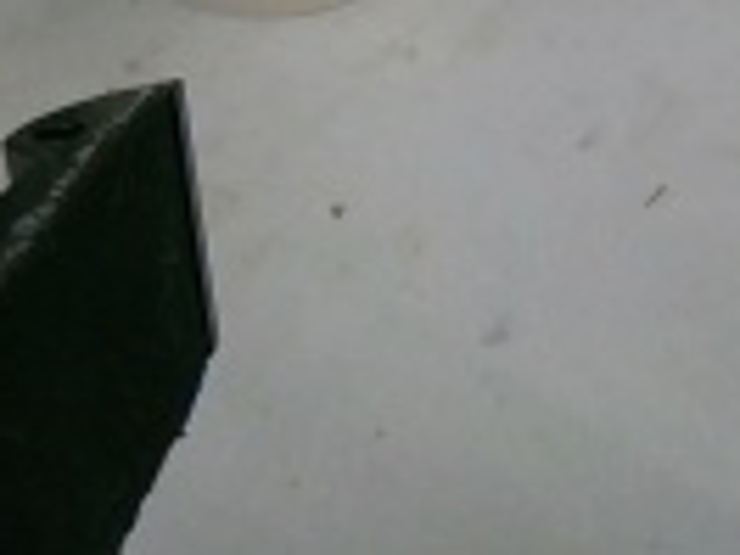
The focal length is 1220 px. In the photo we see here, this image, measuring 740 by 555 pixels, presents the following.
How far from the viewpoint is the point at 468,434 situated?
0.479ft

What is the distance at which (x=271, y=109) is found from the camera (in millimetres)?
189

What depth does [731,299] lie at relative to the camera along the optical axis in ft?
0.505

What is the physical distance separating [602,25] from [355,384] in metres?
0.079

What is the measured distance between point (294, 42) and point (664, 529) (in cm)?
10.4

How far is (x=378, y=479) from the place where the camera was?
143 mm

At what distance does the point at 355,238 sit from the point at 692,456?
0.184ft

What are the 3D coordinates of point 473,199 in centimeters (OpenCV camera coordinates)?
(1.5, -1.1, 17.2)

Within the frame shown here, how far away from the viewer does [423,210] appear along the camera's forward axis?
0.562ft

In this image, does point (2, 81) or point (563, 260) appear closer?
point (563, 260)

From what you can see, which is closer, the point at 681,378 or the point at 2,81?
the point at 681,378

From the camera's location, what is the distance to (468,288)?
0.528 feet

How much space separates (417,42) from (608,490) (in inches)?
3.44

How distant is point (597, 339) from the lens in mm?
153

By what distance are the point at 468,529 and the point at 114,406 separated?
0.056m

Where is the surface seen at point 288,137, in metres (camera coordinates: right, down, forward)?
(-0.011, -0.021, 0.184)

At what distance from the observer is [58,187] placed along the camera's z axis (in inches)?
3.49

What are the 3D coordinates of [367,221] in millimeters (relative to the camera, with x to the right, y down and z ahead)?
(0, -8, 171)

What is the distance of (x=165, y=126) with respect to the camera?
10.4 cm
